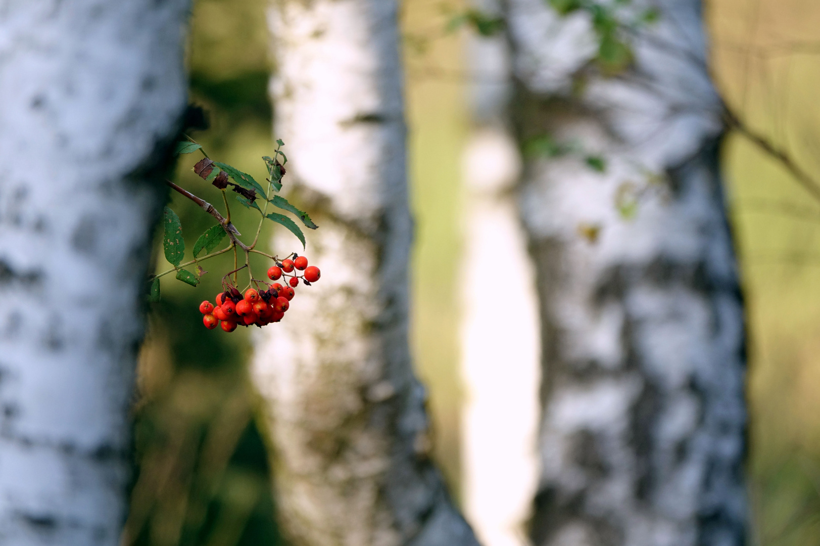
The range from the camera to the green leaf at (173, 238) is 460 millimetres.
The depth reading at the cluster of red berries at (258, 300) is 471 millimetres.
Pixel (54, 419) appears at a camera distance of 452 millimetres.
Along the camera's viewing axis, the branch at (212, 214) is 443 millimetres out.
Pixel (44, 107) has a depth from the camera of 445 millimetres.
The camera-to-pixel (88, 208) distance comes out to 453 millimetres.
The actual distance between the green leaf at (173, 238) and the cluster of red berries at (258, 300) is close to 63 millimetres.
